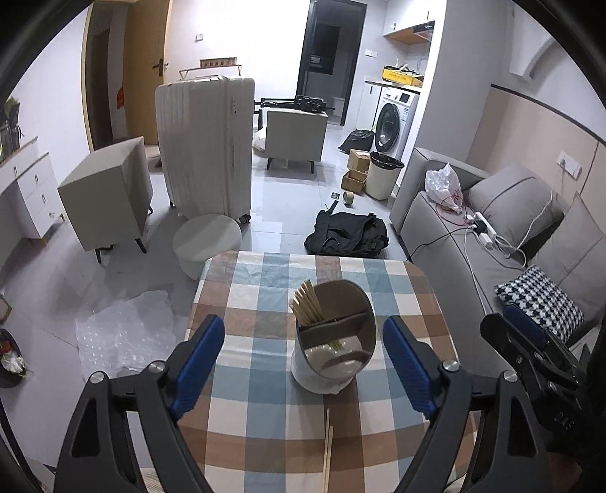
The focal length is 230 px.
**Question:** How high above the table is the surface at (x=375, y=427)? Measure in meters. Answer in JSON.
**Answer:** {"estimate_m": 0.000}

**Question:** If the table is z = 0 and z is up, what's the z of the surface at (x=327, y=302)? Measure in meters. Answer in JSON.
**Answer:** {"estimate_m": 0.154}

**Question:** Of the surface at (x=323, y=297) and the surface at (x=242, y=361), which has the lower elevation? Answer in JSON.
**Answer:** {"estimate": "surface at (x=242, y=361)"}

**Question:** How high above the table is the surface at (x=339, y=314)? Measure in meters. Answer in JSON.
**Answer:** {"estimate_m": 0.140}

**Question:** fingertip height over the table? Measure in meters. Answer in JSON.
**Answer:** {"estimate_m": 0.288}

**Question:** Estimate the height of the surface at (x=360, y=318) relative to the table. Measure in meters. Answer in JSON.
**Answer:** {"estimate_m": 0.137}

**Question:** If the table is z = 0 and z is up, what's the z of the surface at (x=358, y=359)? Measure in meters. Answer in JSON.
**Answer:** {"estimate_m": 0.106}

